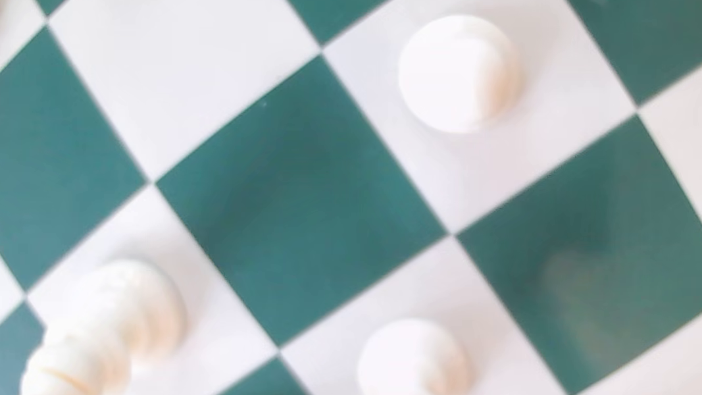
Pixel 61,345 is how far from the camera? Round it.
11 cm.
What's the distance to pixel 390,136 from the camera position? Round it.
13 cm.
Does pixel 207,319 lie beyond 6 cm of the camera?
Yes.
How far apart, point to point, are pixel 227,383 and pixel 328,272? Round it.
3 cm.
